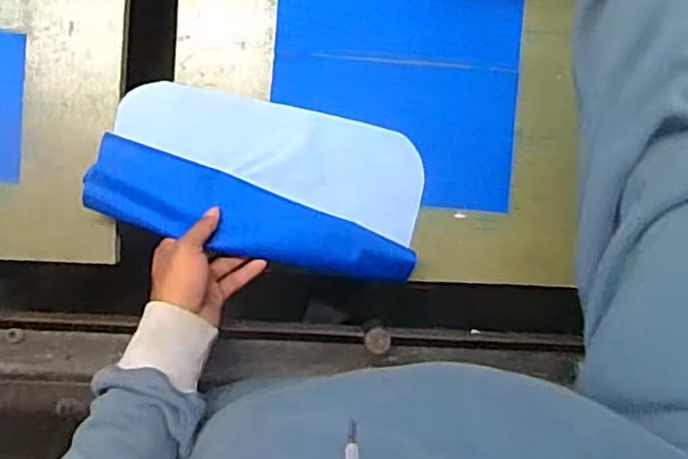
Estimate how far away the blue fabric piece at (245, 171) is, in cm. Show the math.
Edge pixels: (98, 147), (418, 215)
Physical span: about 32.5 cm
Apparent span = sqrt((418 - 98)^2 + (215 - 147)^2) = 327 px
Focal length: about 650 px
Distance = focal length * physical span / apparent span = 650 * 32.5 / 327 = 64.6 cm
